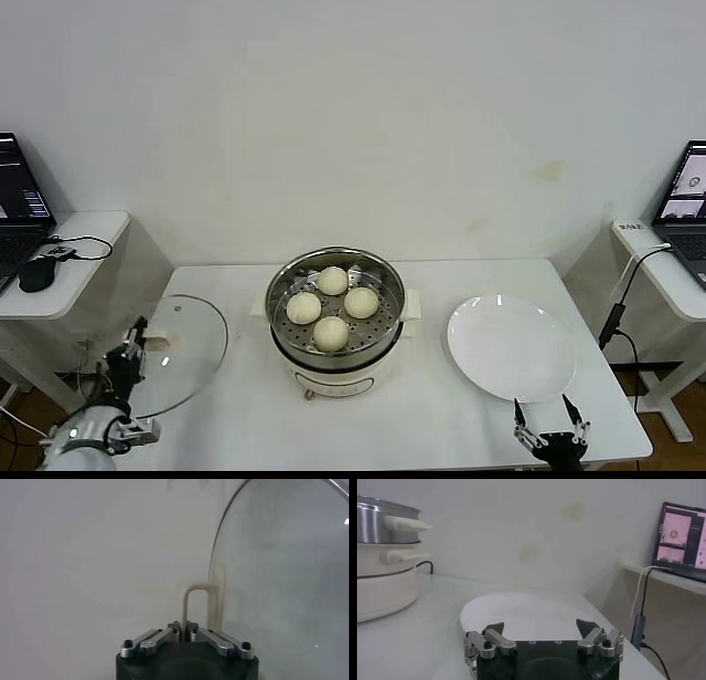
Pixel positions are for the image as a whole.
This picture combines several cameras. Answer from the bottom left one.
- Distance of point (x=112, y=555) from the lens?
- 41.7 cm
